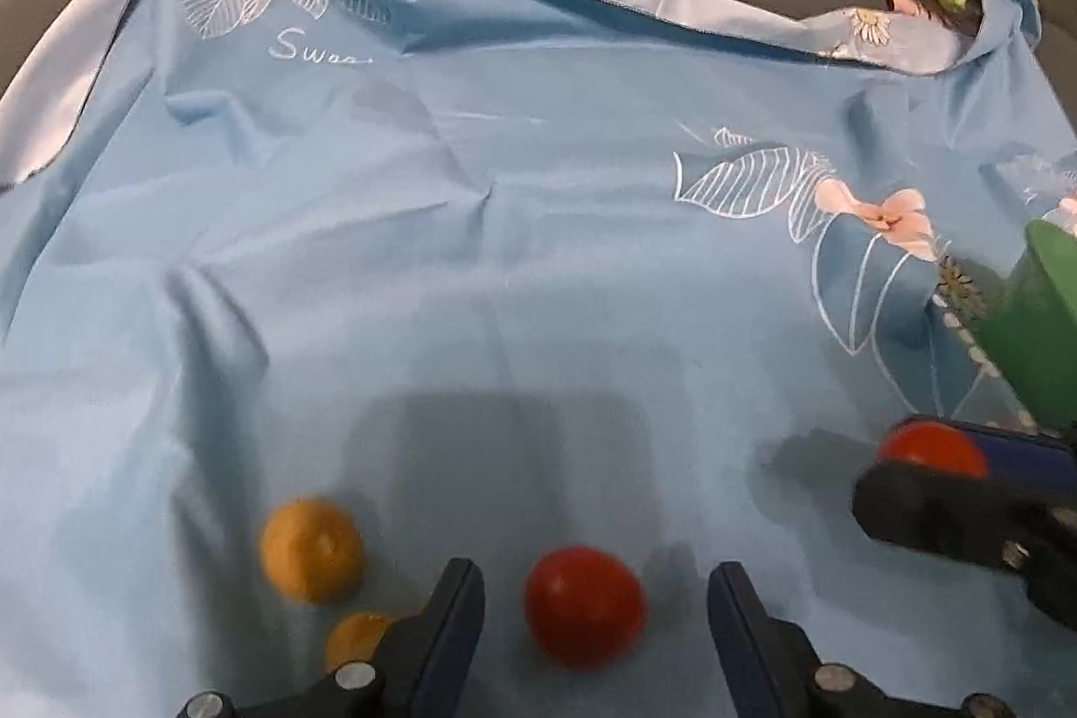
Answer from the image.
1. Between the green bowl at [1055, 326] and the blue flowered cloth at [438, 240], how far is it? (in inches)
9.4 inches
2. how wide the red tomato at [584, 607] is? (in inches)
1.1 inches
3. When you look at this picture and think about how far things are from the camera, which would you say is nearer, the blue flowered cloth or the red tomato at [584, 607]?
The red tomato
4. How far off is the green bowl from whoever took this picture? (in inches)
6.0 inches
